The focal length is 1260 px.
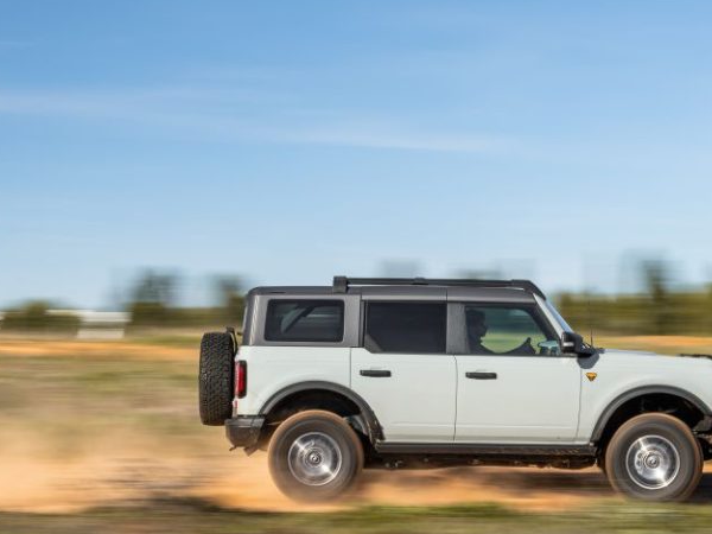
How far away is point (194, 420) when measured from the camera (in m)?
17.1

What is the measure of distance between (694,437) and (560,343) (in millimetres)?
1435

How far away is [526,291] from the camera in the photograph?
1111 centimetres

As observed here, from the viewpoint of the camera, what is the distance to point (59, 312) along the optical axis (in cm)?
3395

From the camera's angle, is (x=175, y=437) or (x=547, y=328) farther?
(x=175, y=437)

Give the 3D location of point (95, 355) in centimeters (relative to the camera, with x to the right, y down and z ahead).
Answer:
(-526, 179, 2533)

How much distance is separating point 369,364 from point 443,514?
1.54 meters

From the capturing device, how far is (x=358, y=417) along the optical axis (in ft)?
36.1

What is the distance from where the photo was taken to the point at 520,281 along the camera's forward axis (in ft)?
36.4

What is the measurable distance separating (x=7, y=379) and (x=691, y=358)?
1380cm

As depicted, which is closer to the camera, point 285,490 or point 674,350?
point 285,490

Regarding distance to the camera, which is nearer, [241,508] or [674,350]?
[241,508]

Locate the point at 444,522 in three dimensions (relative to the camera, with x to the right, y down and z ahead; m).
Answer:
(0.67, 1.94, 9.56)

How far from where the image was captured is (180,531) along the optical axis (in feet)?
29.3

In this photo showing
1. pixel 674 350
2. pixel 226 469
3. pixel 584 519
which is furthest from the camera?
pixel 674 350

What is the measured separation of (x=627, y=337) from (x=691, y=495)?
62.2 ft

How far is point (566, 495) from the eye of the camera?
1175 cm

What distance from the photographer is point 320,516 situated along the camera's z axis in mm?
9967

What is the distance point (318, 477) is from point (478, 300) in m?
2.07

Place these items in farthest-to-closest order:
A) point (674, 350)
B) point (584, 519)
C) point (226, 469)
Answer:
point (674, 350) → point (226, 469) → point (584, 519)

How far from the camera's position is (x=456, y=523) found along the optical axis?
31.1ft

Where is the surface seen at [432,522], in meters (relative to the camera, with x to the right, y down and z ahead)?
(0.58, 1.94, 9.57)

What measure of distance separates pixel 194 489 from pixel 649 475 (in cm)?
425
